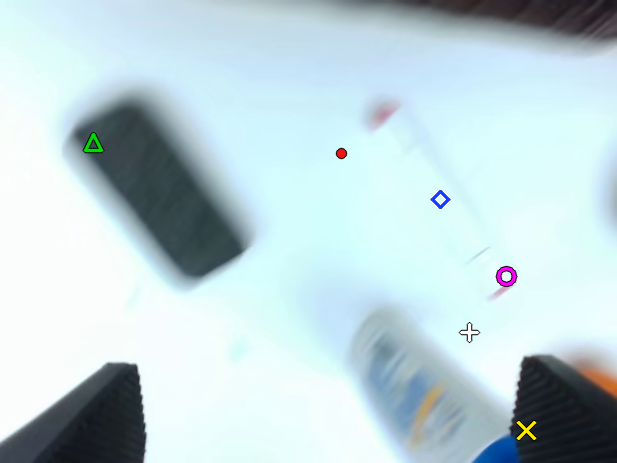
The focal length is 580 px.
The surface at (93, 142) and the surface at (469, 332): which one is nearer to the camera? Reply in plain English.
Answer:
Going with the surface at (93, 142).
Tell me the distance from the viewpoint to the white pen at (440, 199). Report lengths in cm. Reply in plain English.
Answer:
It's about 37.0 cm away.
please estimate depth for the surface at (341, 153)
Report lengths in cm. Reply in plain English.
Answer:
Somewhere near 34.4 cm.
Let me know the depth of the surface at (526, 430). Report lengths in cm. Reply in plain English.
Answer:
I'd say 11.7 cm.
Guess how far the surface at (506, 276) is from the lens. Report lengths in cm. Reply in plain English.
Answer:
About 40.5 cm.
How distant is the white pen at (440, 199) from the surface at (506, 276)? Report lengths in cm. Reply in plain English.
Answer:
Just about 8.1 cm.
